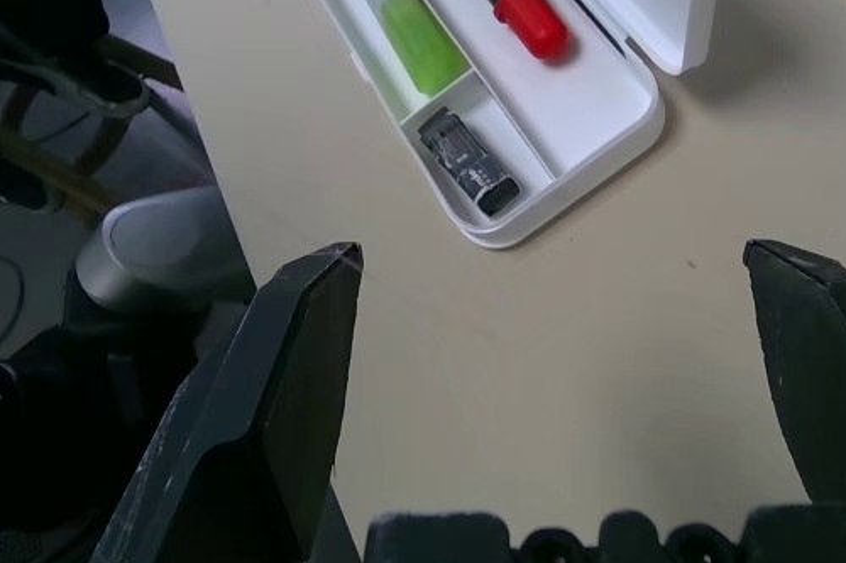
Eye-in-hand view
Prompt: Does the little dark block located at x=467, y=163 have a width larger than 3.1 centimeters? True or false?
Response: false

